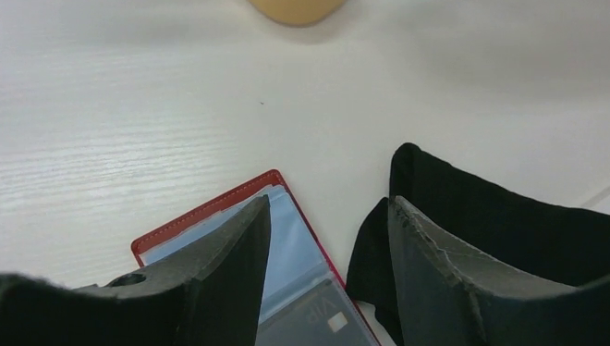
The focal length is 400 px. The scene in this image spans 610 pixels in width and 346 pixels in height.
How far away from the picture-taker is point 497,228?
0.276 meters

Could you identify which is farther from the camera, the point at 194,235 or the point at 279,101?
the point at 279,101

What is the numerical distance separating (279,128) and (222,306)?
218 mm

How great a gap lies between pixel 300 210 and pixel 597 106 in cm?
31.8

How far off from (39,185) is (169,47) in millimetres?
125

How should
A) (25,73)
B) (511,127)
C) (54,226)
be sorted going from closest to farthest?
(54,226) → (25,73) → (511,127)

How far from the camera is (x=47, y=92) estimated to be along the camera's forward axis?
270mm

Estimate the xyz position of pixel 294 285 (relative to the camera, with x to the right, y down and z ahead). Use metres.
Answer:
(-0.006, 0.070, 0.255)

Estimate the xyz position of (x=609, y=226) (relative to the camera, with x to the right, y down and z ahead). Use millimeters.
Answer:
(227, 40, 281)

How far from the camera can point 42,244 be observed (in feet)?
0.802

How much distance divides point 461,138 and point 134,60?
0.260 m

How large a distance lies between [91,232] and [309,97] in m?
0.172

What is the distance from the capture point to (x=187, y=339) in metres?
0.067

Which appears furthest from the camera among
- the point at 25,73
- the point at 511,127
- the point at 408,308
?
the point at 511,127

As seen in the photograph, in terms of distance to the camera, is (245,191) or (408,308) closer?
(408,308)

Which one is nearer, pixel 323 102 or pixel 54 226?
pixel 54 226

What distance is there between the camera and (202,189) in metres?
0.272

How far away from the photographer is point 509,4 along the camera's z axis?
1.265 ft

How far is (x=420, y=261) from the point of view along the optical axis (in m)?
0.095

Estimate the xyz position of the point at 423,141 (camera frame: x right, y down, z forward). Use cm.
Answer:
(9.7, -2.6, 31.8)

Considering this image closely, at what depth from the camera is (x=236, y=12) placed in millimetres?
317

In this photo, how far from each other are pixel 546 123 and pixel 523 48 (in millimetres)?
80

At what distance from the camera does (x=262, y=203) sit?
137 mm
